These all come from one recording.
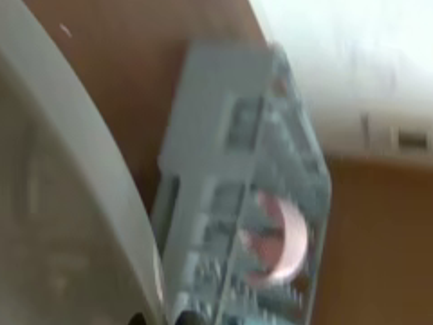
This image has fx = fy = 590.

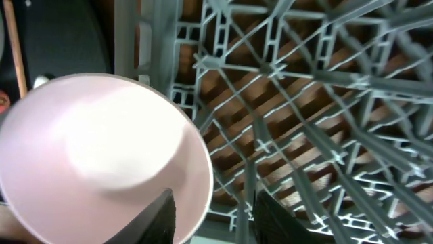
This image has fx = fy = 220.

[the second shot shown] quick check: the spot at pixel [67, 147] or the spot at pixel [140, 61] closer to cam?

Should be the spot at pixel [67, 147].

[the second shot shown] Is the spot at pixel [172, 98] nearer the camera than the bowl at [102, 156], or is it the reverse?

The bowl at [102, 156] is in front.

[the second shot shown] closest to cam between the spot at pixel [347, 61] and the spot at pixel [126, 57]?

I'd say the spot at pixel [126, 57].

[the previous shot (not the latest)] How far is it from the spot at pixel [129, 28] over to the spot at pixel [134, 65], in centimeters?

It comes to 3.7 centimetres.

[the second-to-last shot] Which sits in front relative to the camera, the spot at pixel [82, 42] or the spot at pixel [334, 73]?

The spot at pixel [82, 42] is closer to the camera.

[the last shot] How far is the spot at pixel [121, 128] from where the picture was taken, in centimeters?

I'd estimate 13.7 centimetres.

